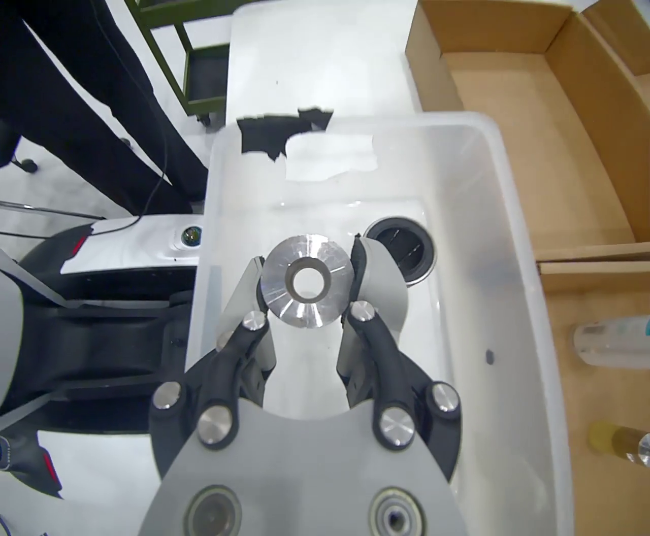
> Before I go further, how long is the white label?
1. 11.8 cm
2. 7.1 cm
2. 7.1 cm
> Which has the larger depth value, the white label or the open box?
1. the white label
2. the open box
2. the open box
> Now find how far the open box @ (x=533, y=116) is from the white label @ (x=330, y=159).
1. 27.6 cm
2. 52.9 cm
1. 27.6 cm
